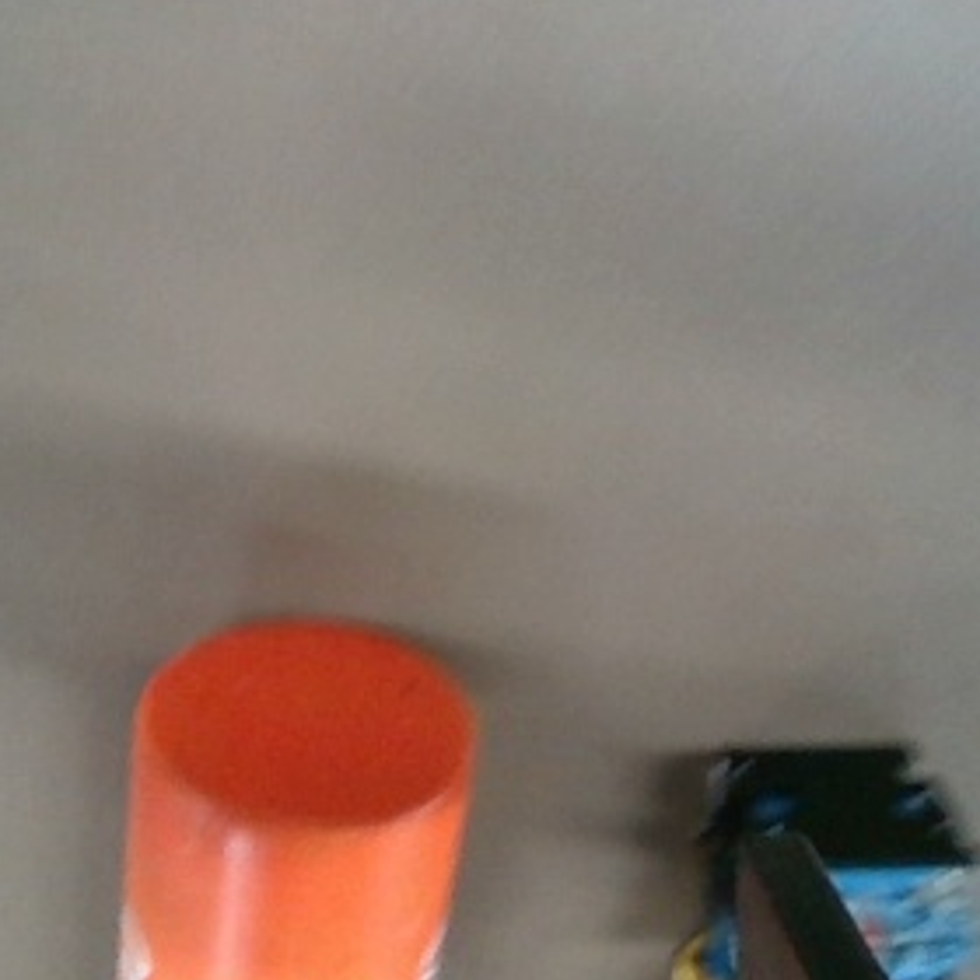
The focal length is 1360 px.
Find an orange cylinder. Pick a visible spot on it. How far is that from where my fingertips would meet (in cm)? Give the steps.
Where the fingertips would meet: at (346, 871), depth ≈ 16.4 cm
Orange cylinder: at (299, 743), depth ≈ 17.8 cm
Ahead = object depth - fingertip depth = 17.8 - 16.4 = 1.4 cm
Right of the fingertips ≈ -0.7 cm
Down from the fingertips ≈ -1.2 cm
Straight-line distance = √(ahead² + right² + down²) = √(1.4² + (-0.7)² + (-1.2)²) = 2.0 cm
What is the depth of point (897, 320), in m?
0.188
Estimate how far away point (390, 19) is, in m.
0.168
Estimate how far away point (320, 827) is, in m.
0.167
